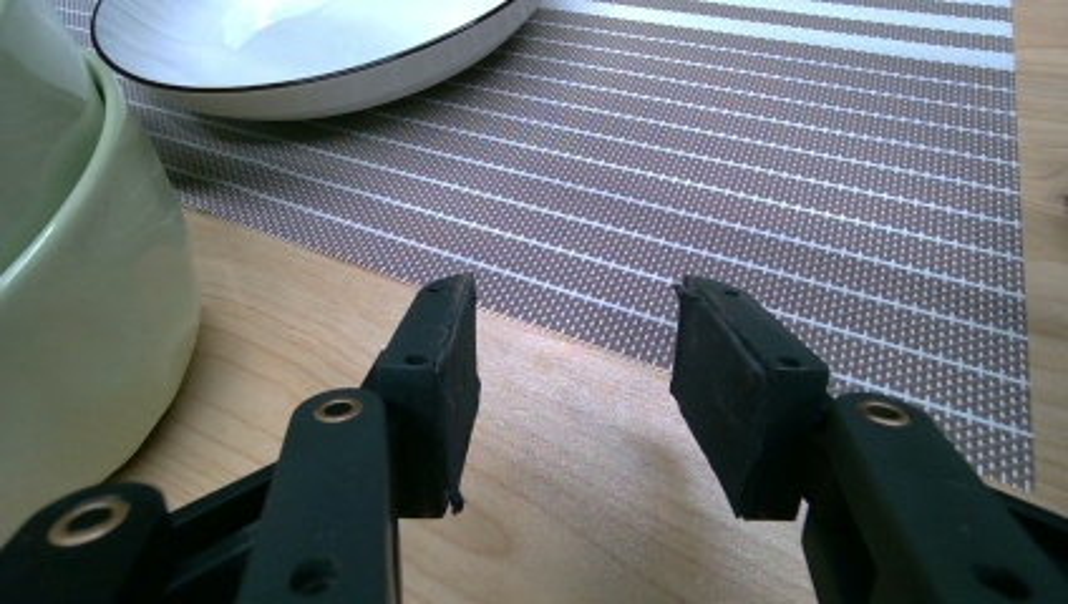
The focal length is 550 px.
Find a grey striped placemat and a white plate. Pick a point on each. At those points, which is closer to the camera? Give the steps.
Grey striped placemat: at (759, 144), depth ≈ 17.2 cm
White plate: at (253, 59), depth ≈ 22.2 cm
Comparison: 17.2 < 22.2
Closer: grey striped placemat
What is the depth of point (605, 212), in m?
0.161
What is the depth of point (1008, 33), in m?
0.194
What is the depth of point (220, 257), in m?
0.165
